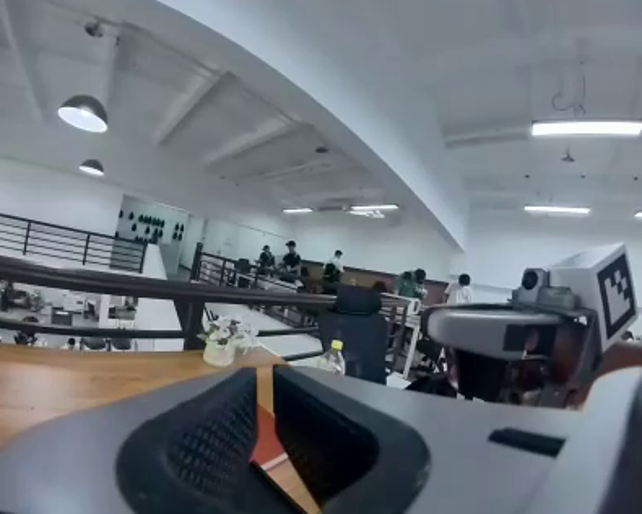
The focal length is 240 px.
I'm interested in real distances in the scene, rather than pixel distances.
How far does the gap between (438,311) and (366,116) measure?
6.074ft

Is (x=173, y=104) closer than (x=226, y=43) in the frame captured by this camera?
No

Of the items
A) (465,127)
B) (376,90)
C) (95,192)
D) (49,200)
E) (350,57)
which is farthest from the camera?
(95,192)

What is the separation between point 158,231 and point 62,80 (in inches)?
174.30

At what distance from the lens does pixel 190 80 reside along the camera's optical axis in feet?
9.24

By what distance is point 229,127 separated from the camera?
410.7 cm

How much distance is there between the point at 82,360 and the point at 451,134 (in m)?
3.93

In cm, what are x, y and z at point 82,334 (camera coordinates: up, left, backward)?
(-31.0, 84.7, -61.0)

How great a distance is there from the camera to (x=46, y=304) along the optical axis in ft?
13.57

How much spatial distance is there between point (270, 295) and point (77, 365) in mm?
942

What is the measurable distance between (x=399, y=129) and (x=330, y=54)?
978mm

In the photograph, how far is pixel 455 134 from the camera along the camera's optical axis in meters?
2.90

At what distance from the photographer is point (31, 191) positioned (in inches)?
114.11

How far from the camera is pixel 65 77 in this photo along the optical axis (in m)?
1.94

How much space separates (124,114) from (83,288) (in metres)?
5.02

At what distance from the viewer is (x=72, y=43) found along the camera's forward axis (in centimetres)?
143.8

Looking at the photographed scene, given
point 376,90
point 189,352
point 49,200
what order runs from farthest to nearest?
point 49,200
point 376,90
point 189,352

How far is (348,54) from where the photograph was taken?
59.57 inches

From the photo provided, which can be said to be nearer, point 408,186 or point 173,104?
point 408,186

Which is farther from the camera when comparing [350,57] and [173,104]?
[173,104]

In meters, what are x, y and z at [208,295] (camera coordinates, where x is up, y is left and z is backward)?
(-0.176, 0.486, -0.997)

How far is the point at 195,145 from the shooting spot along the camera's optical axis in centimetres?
478.0

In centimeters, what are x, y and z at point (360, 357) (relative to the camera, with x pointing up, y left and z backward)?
(-50.5, -21.0, -123.9)
